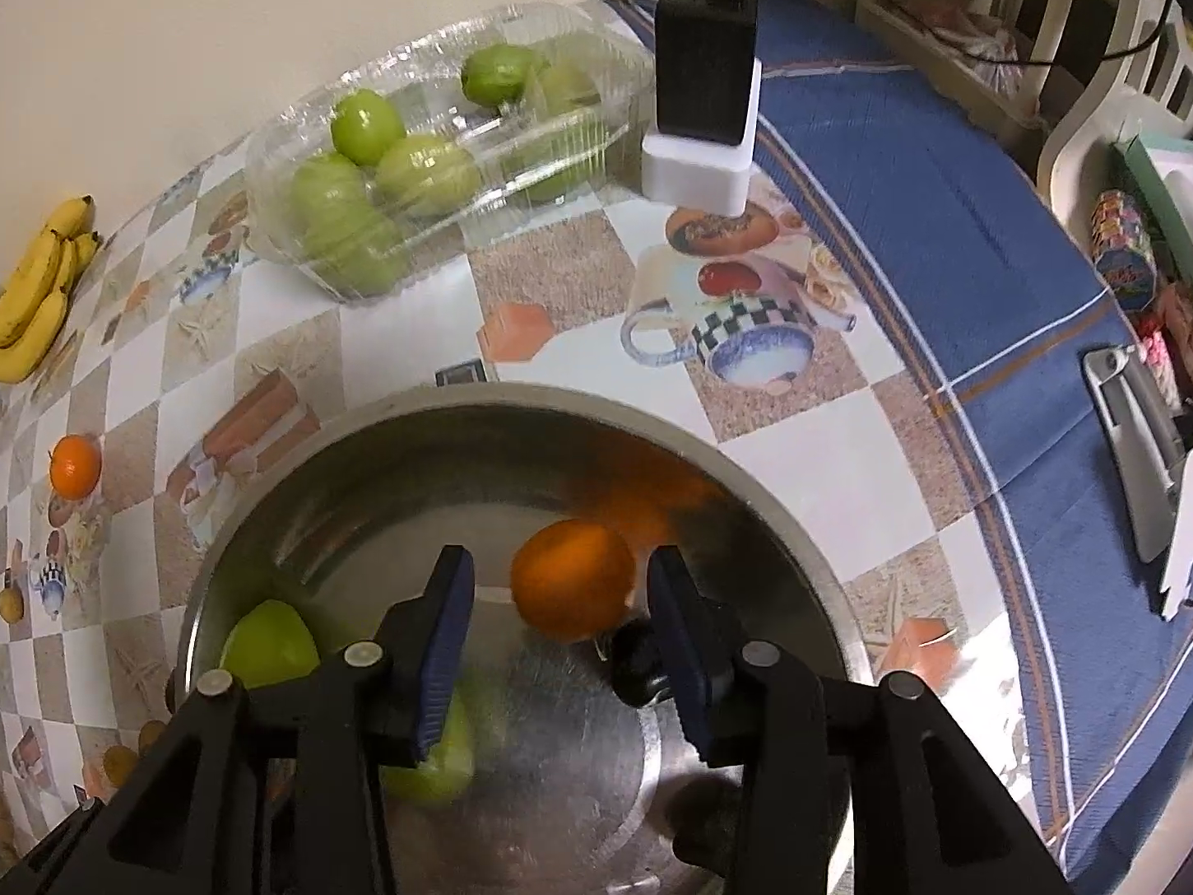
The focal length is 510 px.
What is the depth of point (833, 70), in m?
0.243
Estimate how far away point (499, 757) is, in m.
0.143
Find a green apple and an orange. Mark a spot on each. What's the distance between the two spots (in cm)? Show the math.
Green apple: pixel (364, 129), depth ≈ 21.8 cm
Orange: pixel (574, 575), depth ≈ 12.6 cm
Difference in the image plane ≈ 22.2 cm
Depth difference = 21.8 - 12.6 = 9.2 cm
Distance = √(difference in the image plane² + depth difference²) = √(22.2² + 9.2²) = 24.0 cm
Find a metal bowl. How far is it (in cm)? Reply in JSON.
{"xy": [556, 839], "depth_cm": 12.9}
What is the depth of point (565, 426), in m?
0.153
